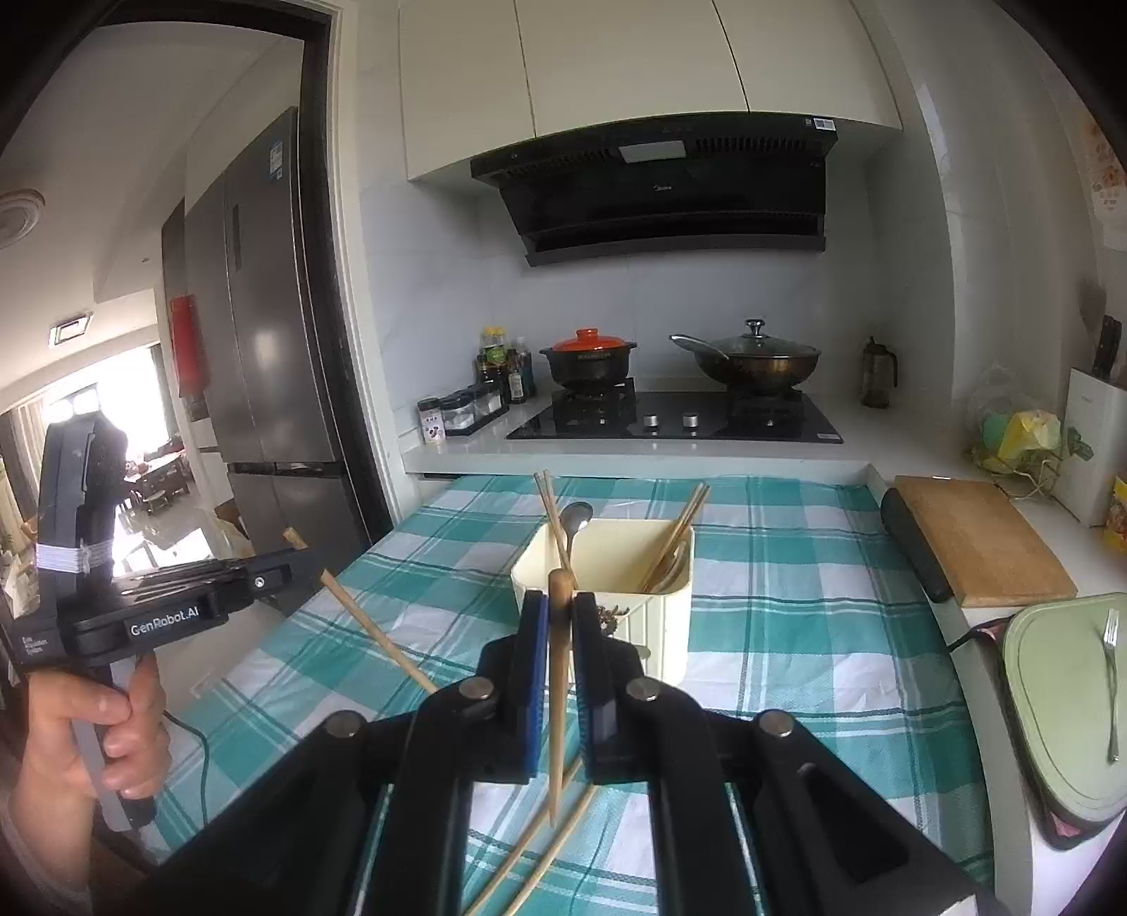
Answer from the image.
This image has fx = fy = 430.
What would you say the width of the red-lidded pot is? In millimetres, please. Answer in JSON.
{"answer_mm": 210}
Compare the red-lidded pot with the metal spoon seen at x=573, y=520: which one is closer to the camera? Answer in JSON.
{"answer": "metal spoon"}
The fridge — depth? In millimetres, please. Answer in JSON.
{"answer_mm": 1062}
